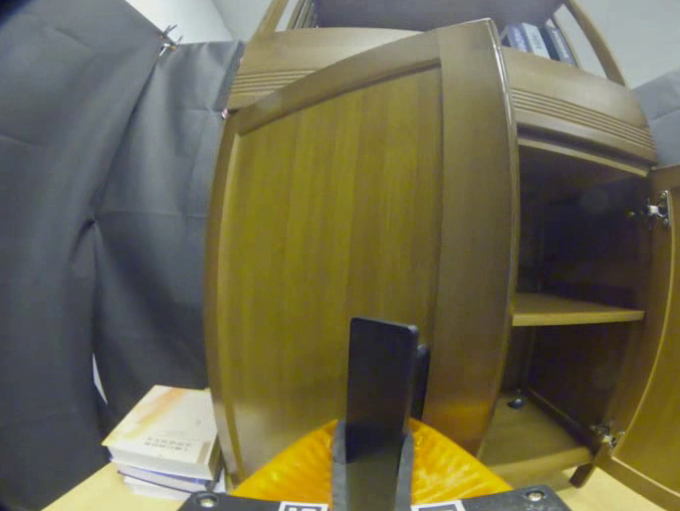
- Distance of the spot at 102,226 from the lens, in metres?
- about 0.810 m
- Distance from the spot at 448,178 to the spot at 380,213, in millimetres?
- about 44 mm
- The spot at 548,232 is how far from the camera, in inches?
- about 24.9 in
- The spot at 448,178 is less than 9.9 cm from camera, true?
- no
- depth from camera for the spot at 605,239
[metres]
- about 0.413 m
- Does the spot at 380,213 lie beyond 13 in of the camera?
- no
